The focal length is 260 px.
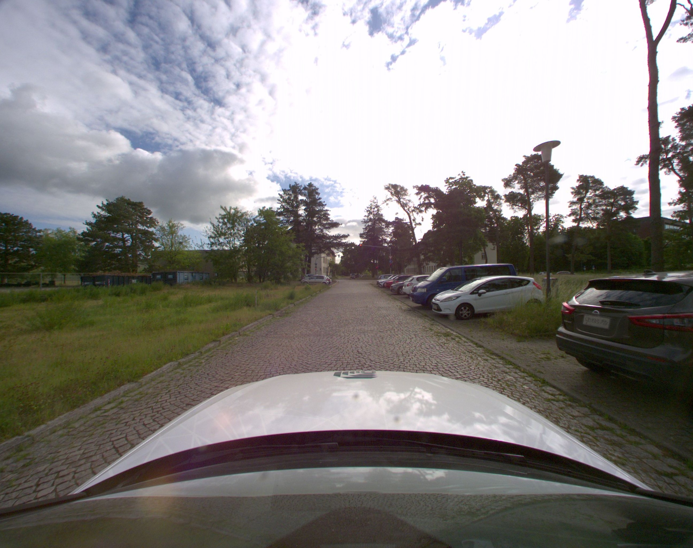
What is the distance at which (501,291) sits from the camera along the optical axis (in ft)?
29.9

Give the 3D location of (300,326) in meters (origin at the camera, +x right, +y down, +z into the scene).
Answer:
(-1.55, 1.62, 7.84)

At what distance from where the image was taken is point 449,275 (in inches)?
518

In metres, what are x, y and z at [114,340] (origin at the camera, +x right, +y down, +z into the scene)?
(-5.61, 1.59, 6.13)

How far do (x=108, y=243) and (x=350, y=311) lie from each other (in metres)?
62.4

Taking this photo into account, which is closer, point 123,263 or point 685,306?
point 685,306

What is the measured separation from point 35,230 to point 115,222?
29341 millimetres

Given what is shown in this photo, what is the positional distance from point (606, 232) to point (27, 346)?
76.3 meters

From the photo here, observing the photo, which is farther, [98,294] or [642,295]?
[98,294]

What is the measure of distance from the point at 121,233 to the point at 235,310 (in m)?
65.9

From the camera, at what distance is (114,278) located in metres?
27.2

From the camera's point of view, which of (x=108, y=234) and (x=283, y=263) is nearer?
(x=283, y=263)

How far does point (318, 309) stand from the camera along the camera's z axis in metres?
11.7

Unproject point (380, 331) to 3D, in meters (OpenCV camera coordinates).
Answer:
(0.79, 1.59, 7.11)

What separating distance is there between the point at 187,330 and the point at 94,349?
6.43 feet

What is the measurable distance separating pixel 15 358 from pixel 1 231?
285 feet

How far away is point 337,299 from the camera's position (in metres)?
15.7

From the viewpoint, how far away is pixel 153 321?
764 cm

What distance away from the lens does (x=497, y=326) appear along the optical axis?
7.52 meters

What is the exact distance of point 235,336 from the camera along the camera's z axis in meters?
6.99

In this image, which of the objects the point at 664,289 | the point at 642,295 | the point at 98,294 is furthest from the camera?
the point at 98,294

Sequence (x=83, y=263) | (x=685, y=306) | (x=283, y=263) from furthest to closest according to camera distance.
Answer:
(x=83, y=263)
(x=283, y=263)
(x=685, y=306)

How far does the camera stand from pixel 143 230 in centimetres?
6055
